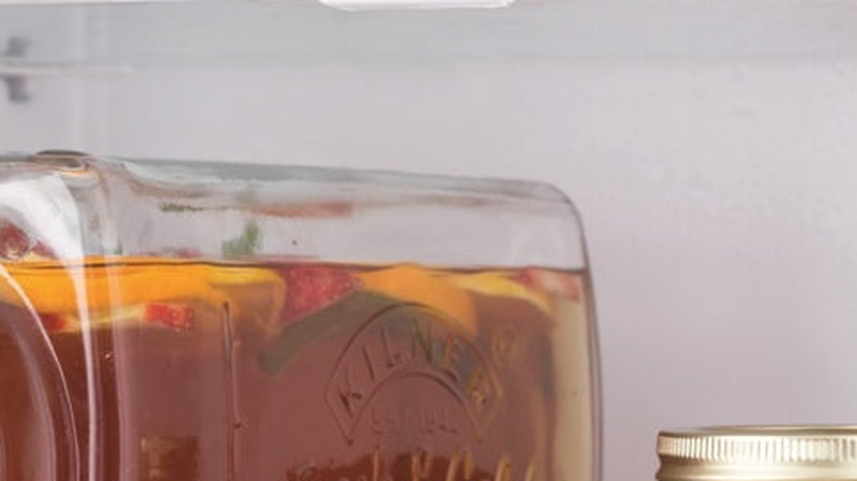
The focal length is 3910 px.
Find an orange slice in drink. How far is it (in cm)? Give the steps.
Location: (425, 291)
Opposite edges: (368, 271), (474, 309)
Size in the image = √((474 − 368)² + (309 − 271)²) = 113 px
Physical size ≈ 2.8 cm
Depth = focal length × physical size / size in the image = 3910 × 2.8 / 113 = 96.9 cm
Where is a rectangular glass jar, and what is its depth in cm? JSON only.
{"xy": [226, 465], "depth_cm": 90.8}
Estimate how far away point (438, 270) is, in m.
0.975
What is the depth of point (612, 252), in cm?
109.3
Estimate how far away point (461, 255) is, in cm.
98.6
